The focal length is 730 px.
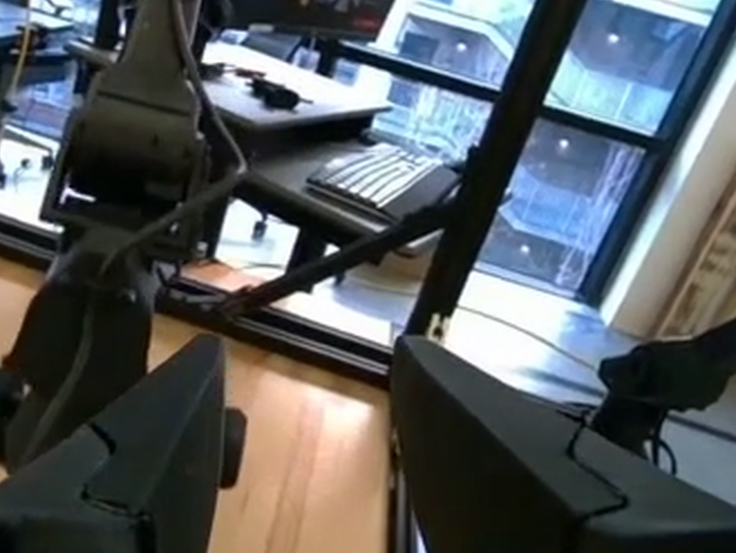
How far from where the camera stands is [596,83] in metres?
3.625

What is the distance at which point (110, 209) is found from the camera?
0.366m

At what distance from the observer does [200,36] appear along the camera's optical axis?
55.5 centimetres

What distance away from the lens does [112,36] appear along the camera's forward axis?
1333 mm

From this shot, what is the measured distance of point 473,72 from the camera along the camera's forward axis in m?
3.588

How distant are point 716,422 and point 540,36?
2929 millimetres

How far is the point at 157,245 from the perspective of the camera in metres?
0.357

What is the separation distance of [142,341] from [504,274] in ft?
12.129

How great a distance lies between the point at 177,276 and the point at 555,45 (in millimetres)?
501

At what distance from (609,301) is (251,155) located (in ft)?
9.668

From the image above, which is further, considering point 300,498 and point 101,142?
point 300,498

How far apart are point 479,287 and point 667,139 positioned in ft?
3.623

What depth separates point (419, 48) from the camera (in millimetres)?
3557

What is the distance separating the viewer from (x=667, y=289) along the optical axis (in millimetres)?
3689

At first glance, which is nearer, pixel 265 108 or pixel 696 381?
pixel 696 381

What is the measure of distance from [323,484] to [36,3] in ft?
10.593

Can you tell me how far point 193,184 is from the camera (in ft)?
1.273

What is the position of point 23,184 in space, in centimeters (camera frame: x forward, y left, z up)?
(284.7, 145.4, 38.5)

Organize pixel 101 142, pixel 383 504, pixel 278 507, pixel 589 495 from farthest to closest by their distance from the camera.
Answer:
pixel 383 504
pixel 278 507
pixel 101 142
pixel 589 495

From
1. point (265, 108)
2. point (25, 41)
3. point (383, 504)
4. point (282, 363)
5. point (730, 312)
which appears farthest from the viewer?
point (730, 312)

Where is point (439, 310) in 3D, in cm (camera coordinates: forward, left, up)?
(80.9, -7.2, -3.5)

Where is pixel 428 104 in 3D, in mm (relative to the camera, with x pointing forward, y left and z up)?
(3622, -278, 847)

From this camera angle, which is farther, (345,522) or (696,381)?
(696,381)
